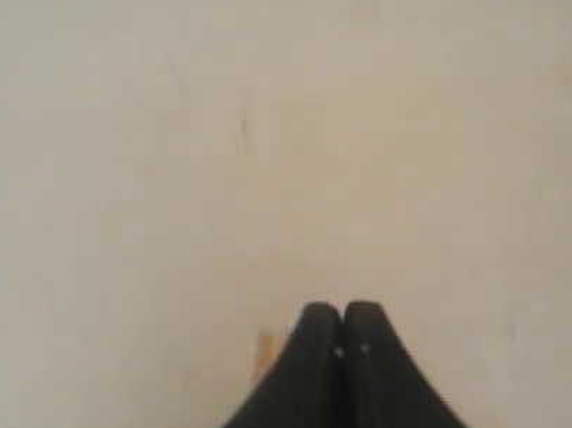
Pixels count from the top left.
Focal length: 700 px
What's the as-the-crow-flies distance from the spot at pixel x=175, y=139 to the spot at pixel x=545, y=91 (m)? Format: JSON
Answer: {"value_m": 0.217}
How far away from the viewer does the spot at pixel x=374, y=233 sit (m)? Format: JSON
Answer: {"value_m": 0.364}
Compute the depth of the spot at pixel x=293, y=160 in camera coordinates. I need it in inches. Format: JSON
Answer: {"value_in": 15.5}
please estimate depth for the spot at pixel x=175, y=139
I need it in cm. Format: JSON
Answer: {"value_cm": 41.5}
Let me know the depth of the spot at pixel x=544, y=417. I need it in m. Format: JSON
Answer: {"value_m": 0.309}
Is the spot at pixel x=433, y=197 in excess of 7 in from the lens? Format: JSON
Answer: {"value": true}
